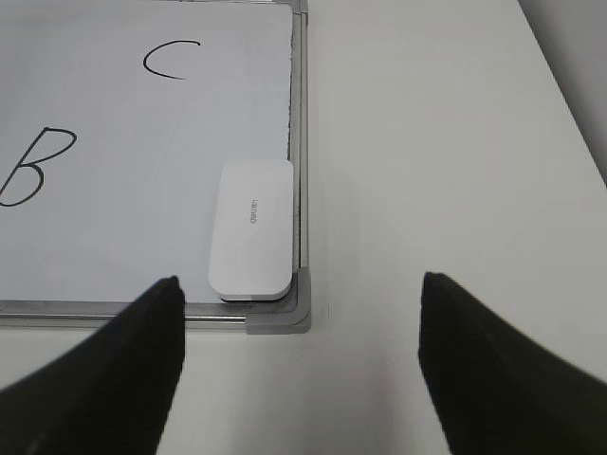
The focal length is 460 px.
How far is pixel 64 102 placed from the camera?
0.478 meters

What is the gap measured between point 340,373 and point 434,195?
0.185 metres

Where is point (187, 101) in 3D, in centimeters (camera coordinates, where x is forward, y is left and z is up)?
(48.6, 12.3, 11.3)

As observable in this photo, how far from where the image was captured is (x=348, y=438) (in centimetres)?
29.6

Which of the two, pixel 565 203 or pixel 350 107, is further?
pixel 350 107

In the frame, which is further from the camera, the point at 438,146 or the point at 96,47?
the point at 96,47

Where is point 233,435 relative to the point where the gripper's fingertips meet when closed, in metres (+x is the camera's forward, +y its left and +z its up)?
(0.174, 0.044, -0.117)

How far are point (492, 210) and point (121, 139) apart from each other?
350 mm

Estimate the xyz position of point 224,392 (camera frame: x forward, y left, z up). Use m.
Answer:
(0.311, 0.054, -0.122)

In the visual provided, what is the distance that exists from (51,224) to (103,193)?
0.047 metres

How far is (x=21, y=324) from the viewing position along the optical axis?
33.6 centimetres

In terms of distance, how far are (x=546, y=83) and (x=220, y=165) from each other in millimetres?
375

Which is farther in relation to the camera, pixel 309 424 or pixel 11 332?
pixel 11 332

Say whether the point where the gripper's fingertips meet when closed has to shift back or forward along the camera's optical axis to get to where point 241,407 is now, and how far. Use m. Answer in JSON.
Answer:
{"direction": "forward", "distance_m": 0.185}

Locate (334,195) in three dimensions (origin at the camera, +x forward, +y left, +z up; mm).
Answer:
(418, -26, 13)

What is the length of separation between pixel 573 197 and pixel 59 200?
453mm

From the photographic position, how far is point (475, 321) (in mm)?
94

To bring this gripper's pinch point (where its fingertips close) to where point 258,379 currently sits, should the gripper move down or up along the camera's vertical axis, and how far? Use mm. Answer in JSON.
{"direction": "down", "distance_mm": 90}

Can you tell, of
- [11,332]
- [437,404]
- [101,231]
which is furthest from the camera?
[101,231]

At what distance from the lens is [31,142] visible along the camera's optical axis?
0.443m

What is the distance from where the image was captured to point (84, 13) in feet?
1.903

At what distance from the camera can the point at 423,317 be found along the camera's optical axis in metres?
0.118

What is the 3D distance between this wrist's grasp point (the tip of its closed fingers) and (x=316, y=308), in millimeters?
234

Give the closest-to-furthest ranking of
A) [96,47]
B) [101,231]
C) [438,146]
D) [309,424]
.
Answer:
[309,424], [101,231], [438,146], [96,47]

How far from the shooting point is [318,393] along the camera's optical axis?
1.024 feet

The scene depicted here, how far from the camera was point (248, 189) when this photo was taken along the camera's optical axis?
38.9 cm

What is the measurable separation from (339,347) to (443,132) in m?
0.254
